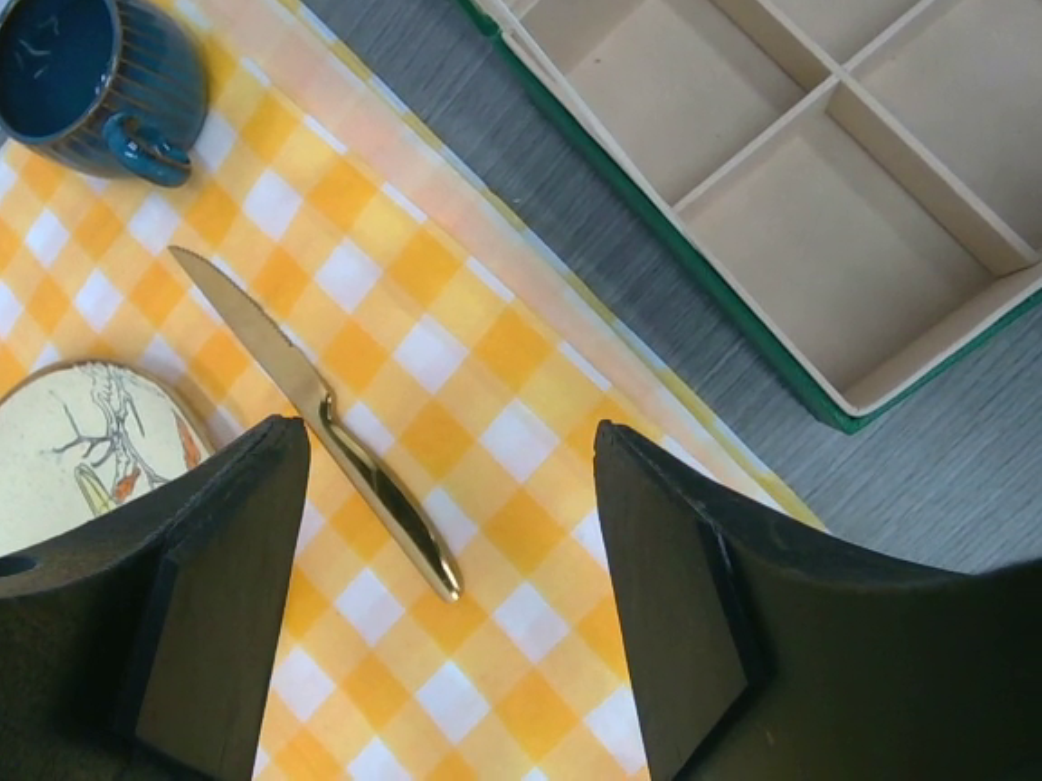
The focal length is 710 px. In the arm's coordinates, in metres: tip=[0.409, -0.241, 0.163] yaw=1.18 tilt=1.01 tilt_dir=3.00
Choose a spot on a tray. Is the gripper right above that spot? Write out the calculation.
Tray: pixel (883, 140)
Where the gripper would land: (577, 425)
Gap right in the image ≈ 0.106 m
Gap up in the image ≈ 0.094 m
Image right, in the arm's axes = (cos(yaw), sin(yaw)) = (cos(1.18), sin(1.18)) = (0.381, 0.925)
Image up, in the arm's axes = (-sin(yaw), cos(yaw)) = (-0.925, 0.381)
Move = gap right × image right + gap up × image up = 0.106 × (0.381, 0.925) + 0.094 × (-0.925, 0.381) = (-0.047, 0.134) m
Target = tip + move = (0.409, -0.241) + (-0.047, 0.134) = (0.362, -0.107) m
Length of the move = √((-0.047)² + 0.134²) = 0.142 m
Lined up (within 0.02 m)? 0.142 ≥ 0.02, so no
